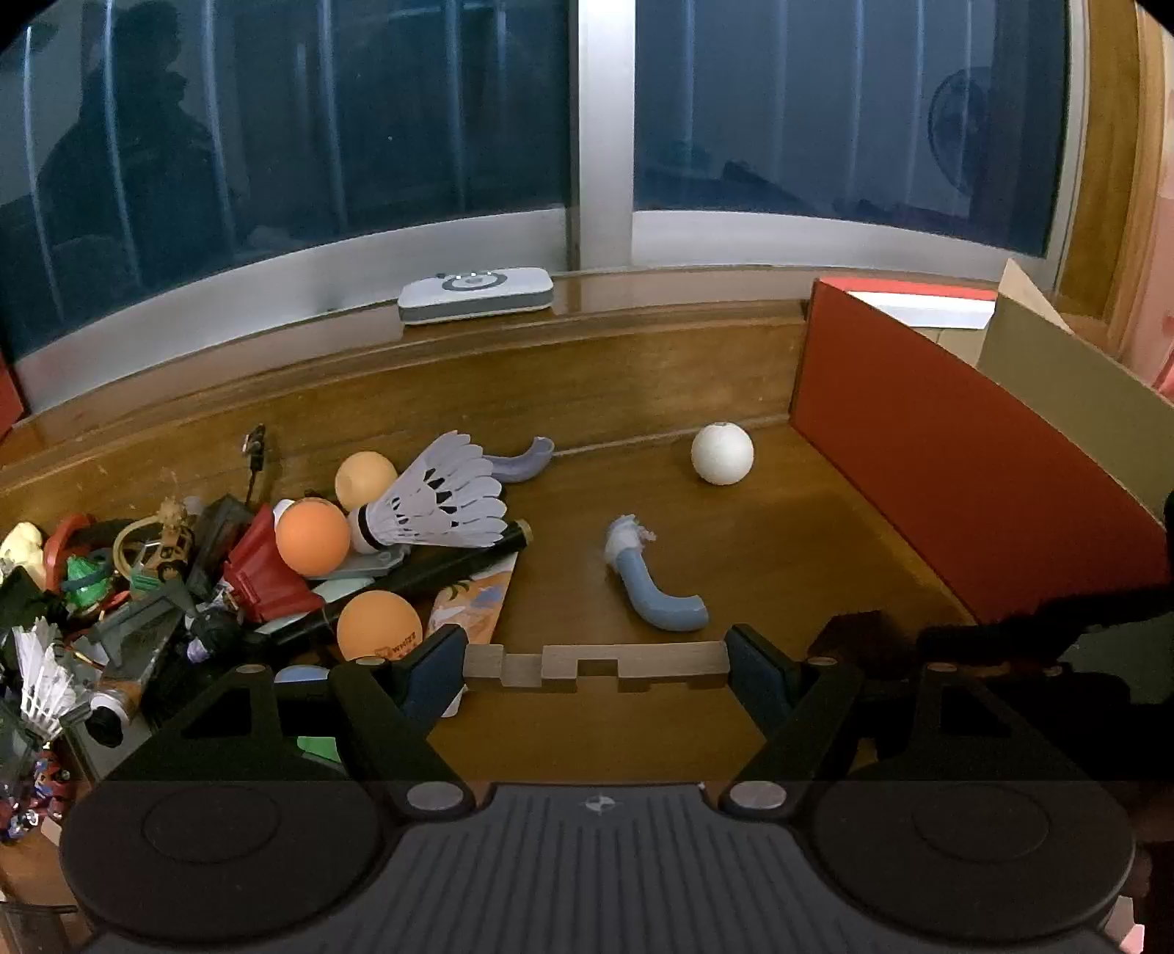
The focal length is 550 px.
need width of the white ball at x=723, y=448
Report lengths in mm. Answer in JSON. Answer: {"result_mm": 40}
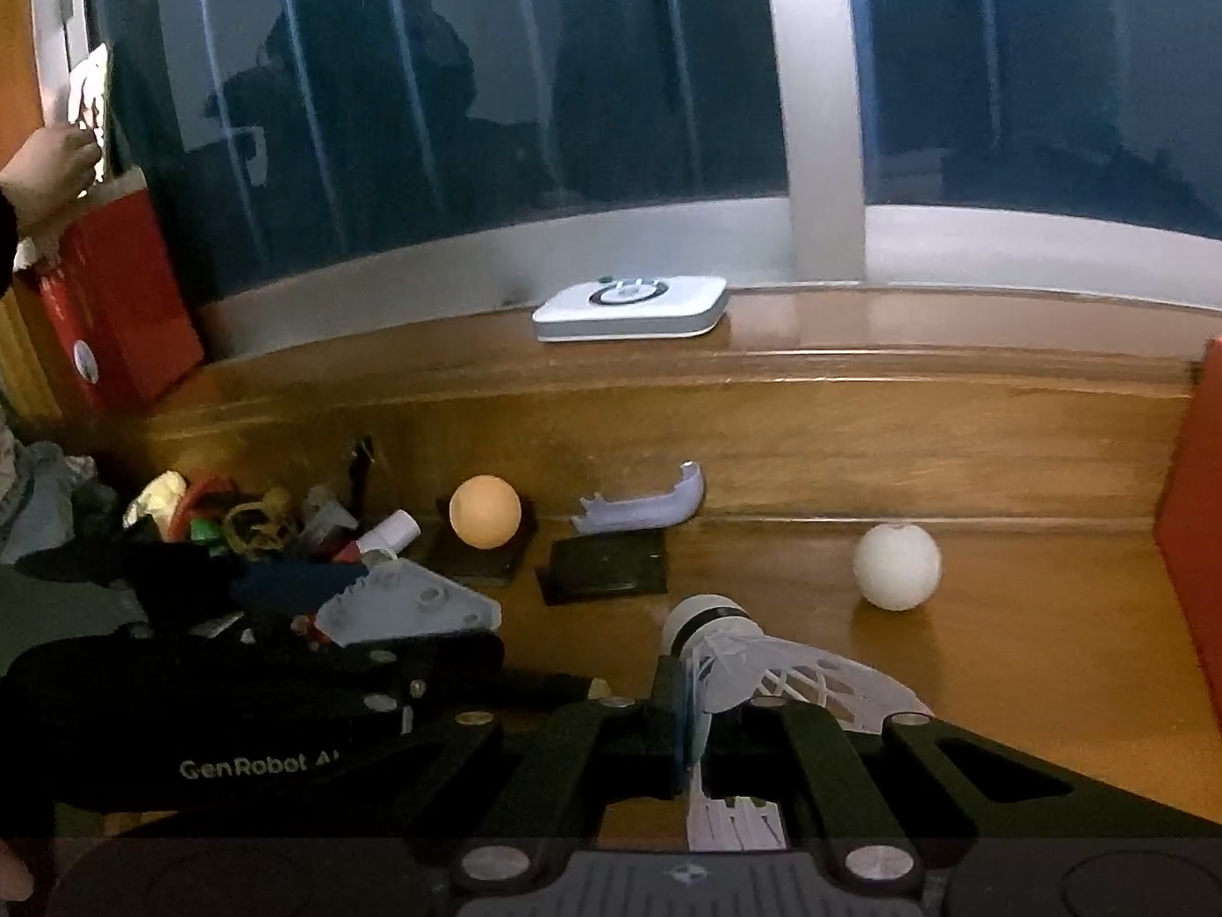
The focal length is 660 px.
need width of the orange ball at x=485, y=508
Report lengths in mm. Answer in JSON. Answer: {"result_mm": 40}
